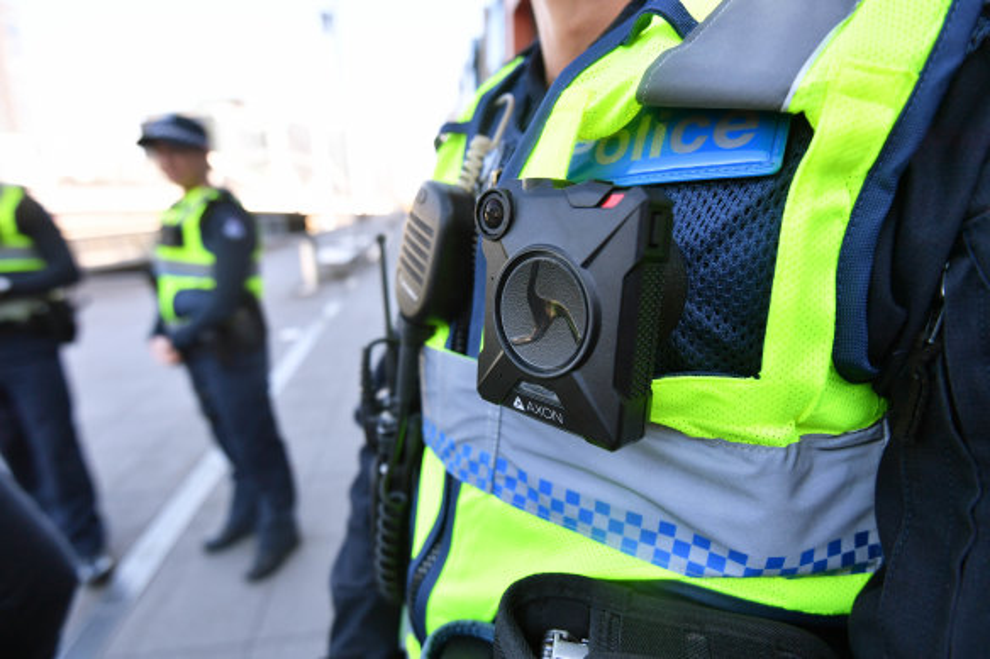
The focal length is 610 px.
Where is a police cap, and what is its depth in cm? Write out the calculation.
Position in the image: (175, 132)
Edge pixels: (141, 129), (205, 134)
Size in pixels = sqrt((205 - 141)**2 + (134 - 129)**2) = 64 px
True size ~ 24.2 cm
Distance = focal length * true size / size in pixels = 610 * 24.2 / 64 = 230.7 cm
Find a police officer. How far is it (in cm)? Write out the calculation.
Position in the image: (222, 337)
Edge pixels: (172, 114), (270, 571)
Size in pixels = sqrt((270 - 172)**2 + (571 - 114)**2) = 467 px
True size ~ 178.8 cm
Distance = focal length * true size / size in pixels = 610 * 178.8 / 467 = 233.6 cm
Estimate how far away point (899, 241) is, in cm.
60.7
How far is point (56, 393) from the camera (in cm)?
237.6
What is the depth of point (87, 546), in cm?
243.2
